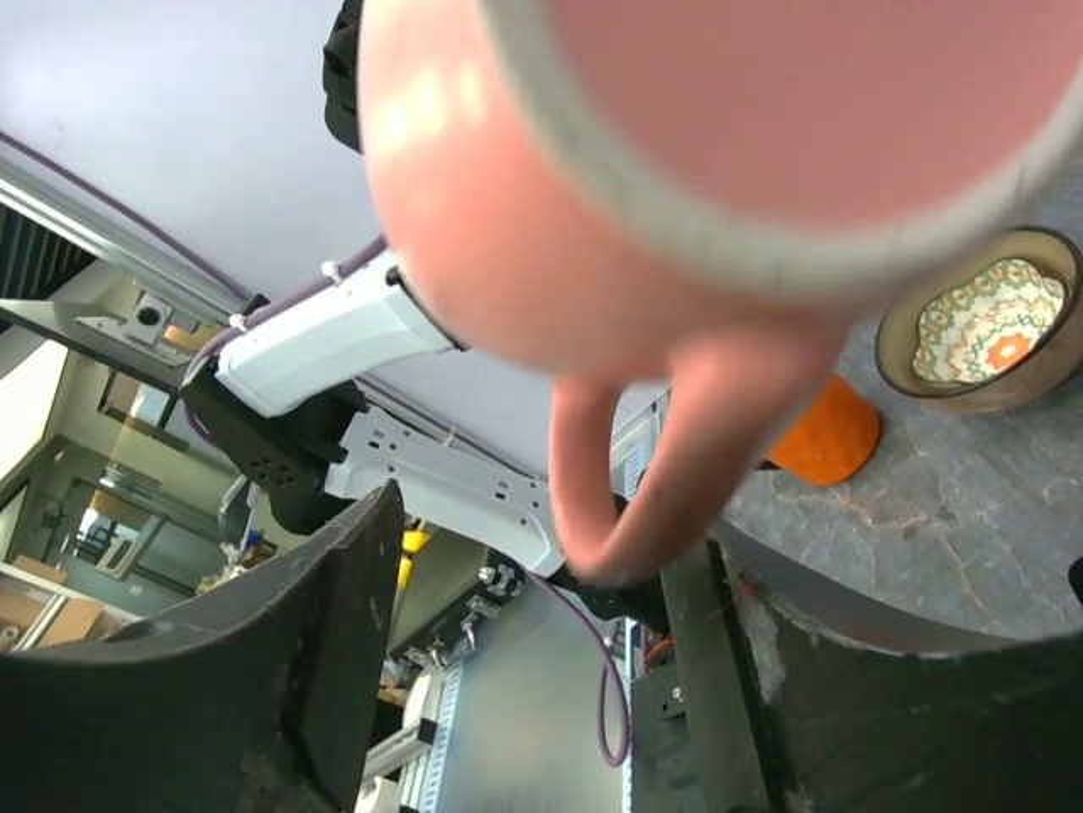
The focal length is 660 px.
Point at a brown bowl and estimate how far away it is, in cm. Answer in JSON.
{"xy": [1055, 356], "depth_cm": 37.9}
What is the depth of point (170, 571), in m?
3.849
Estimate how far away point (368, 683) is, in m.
0.116
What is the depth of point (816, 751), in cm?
6.7
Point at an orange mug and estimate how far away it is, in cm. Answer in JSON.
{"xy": [833, 439], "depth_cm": 50.0}
